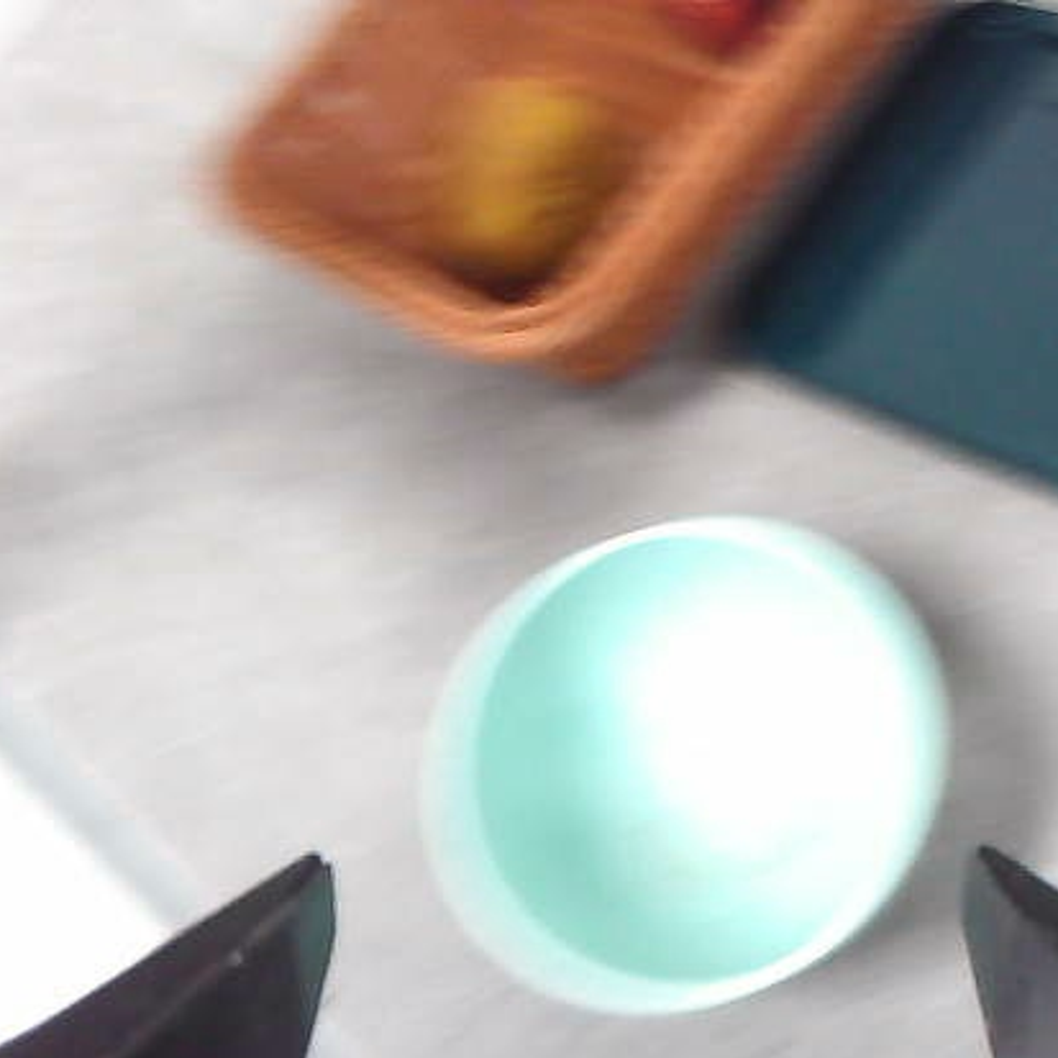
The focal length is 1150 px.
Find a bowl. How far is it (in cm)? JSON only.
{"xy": [687, 749], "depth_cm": 32.9}
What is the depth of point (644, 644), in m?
0.33
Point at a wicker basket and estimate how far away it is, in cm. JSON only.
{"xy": [329, 172], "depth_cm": 44.8}
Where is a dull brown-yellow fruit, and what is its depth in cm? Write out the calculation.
Location: (534, 152)
Edges: (482, 278), (563, 84)
Size in pixels = sqrt((563 - 482)^2 + (278 - 84)^2) = 210 px
Actual size ≈ 7.0 cm
Distance from the camera = focal length * actual size / size in pixels = 1150 * 7.0 / 210 = 38.3 cm
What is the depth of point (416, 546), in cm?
39.5
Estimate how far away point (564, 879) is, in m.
0.30
